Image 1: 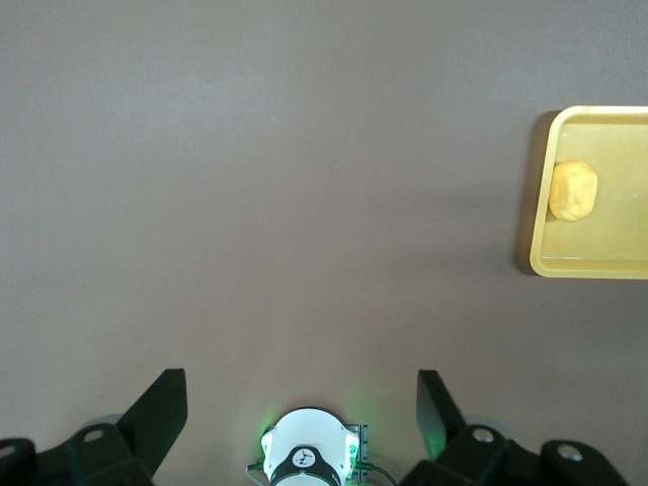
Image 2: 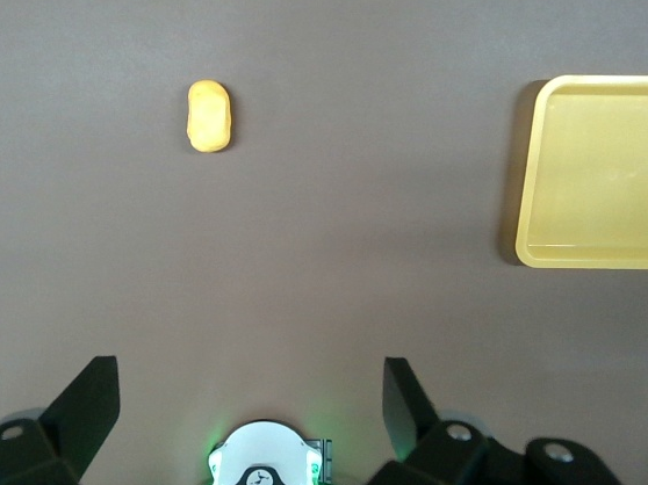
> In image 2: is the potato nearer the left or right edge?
left
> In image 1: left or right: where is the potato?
right
